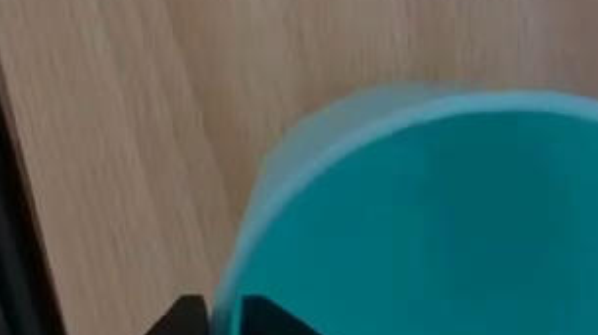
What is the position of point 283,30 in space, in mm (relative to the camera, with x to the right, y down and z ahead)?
(-5, -38, 185)

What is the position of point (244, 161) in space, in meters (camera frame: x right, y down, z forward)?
(-0.017, -0.002, 0.191)

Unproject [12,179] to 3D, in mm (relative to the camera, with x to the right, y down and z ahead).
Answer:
(-104, 4, 217)

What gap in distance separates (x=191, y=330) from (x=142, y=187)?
113 millimetres

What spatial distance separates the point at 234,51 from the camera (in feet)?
0.610

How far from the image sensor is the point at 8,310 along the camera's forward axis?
0.734 ft

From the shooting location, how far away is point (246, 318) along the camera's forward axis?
0.095 metres

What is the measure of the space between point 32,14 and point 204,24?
0.053 m

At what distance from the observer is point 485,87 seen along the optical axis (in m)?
0.188

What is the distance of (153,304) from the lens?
19.6 centimetres

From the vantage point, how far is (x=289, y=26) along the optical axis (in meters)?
0.185

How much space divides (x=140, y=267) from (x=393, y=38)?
0.330 ft

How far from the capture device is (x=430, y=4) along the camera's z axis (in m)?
0.184

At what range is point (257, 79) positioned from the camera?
0.613ft

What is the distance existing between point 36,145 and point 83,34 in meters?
0.038

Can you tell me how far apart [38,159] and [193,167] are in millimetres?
50

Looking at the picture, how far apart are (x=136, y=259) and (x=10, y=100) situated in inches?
2.51

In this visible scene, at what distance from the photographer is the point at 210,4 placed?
0.184 m
